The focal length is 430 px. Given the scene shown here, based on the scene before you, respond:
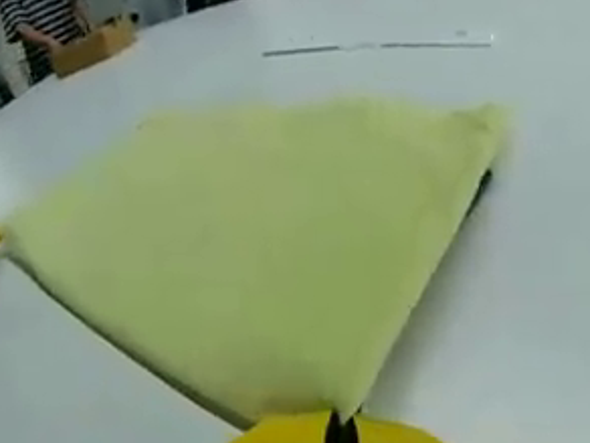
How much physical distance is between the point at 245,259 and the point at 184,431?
83mm

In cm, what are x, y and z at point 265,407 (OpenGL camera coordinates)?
(-1.1, -6.3, -13.6)

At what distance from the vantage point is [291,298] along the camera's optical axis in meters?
0.169

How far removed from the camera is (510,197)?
19.1cm

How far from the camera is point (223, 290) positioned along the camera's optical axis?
18.7cm

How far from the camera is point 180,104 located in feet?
1.536

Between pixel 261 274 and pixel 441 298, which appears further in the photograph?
pixel 261 274

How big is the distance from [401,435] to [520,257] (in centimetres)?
10.5

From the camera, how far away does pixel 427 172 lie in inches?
7.84

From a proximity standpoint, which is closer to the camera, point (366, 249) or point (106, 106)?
point (366, 249)

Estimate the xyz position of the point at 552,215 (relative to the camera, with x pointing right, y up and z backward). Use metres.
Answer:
(0.119, 0.002, -0.173)

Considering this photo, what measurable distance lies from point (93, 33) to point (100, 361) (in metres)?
1.209

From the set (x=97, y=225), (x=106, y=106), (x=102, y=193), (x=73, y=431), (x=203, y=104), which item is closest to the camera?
(x=73, y=431)

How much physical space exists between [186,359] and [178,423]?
2.8cm

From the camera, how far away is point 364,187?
0.680 ft

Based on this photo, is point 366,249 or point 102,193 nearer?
point 366,249

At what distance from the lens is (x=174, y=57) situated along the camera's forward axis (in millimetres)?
723

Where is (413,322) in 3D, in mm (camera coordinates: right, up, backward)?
(44, -38, -154)

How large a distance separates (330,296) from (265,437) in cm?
7.6

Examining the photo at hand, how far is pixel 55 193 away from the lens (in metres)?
0.362

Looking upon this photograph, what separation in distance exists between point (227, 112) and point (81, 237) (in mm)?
157

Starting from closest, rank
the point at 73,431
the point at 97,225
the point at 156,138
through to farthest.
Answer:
the point at 73,431, the point at 97,225, the point at 156,138

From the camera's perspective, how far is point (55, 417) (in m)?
0.165
